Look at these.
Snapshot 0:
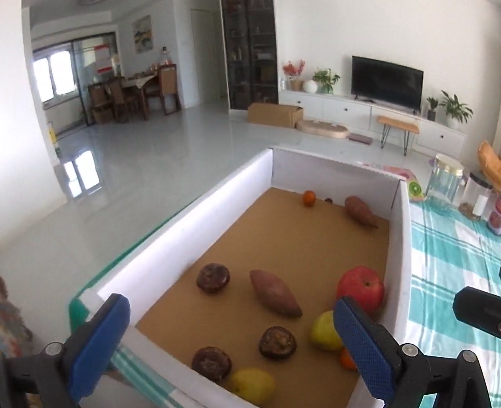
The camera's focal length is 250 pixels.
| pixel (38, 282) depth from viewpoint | 0.90 meters. |
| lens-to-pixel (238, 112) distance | 3.43 meters. |
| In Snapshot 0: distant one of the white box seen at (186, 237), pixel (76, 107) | Pixel (76, 107). |
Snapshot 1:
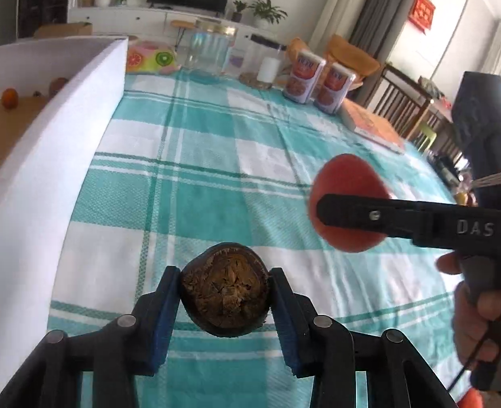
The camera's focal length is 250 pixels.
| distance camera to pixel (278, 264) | 0.23 meters. |
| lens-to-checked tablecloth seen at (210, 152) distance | 0.31 meters. |
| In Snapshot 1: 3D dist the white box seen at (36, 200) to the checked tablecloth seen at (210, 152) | 0.22 meters. |
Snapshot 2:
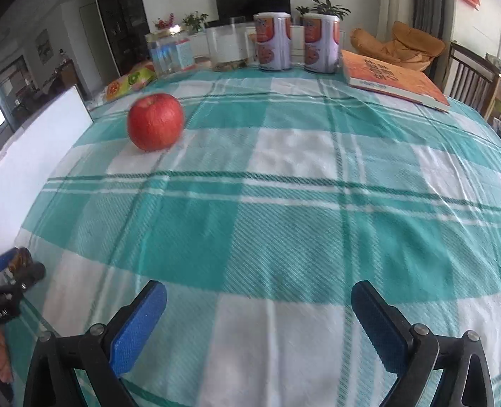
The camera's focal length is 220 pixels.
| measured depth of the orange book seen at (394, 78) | 0.28 meters. |
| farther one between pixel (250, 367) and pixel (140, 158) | Pixel (140, 158). |
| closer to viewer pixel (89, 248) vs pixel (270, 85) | Pixel (89, 248). |
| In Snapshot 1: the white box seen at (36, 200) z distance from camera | 0.11 meters. |
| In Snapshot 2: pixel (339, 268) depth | 0.12 meters. |
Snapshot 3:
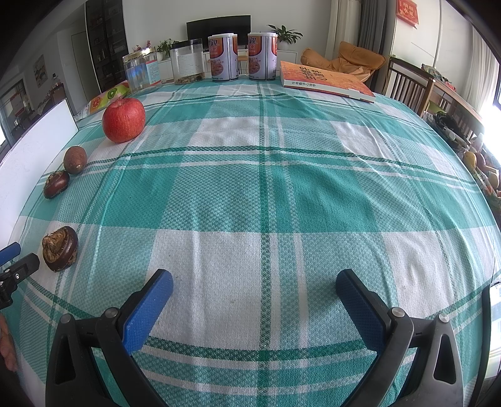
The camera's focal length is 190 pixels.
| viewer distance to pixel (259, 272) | 0.11 meters. |
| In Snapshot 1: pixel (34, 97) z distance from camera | 0.26 meters. |
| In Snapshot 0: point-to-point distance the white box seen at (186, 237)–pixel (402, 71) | 2.96 meters. |
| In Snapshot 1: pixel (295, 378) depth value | 0.16 meters. |
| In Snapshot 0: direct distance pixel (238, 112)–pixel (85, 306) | 3.53 meters. |
